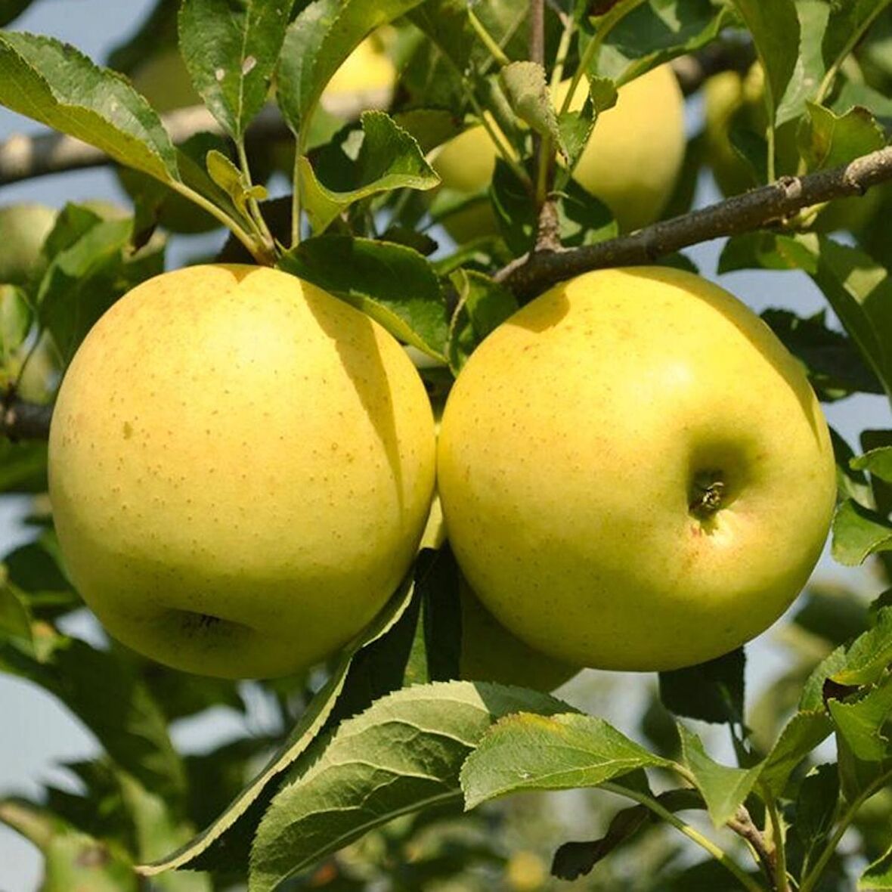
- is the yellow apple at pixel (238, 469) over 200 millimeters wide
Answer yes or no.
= No.
